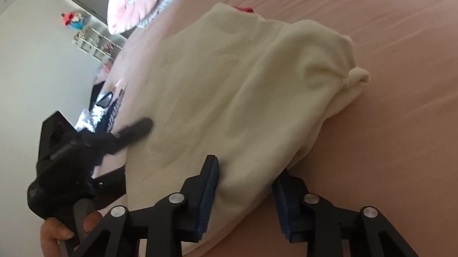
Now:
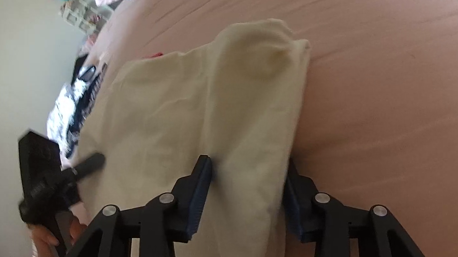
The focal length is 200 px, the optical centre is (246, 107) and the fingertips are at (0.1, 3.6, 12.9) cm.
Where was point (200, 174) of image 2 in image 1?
[208, 174]
